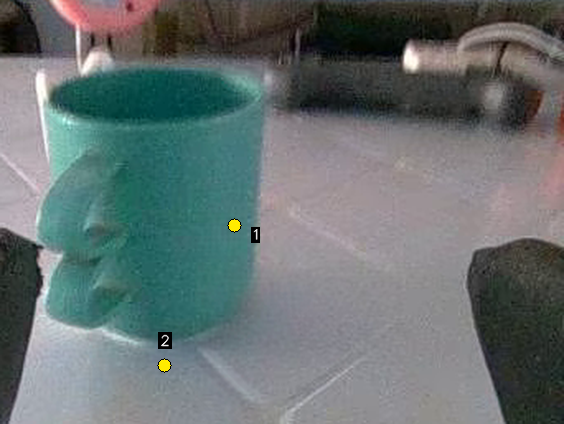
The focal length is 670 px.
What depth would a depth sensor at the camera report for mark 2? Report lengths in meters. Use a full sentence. The camera sees mark 2 at a depth of 0.250 m.
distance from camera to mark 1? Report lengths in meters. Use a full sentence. From the viewpoint of this photo, mark 1 is 0.246 m away.
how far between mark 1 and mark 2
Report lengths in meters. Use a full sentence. The direct distance between mark 1 and mark 2 works out to 0.060 m.
